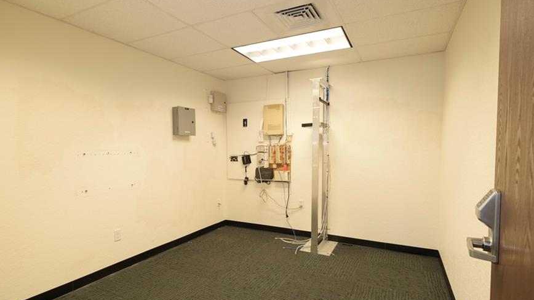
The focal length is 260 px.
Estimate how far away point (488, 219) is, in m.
0.80
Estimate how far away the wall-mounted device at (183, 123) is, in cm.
352.7
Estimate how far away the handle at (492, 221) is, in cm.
84.3
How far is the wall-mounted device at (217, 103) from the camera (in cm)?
417.8
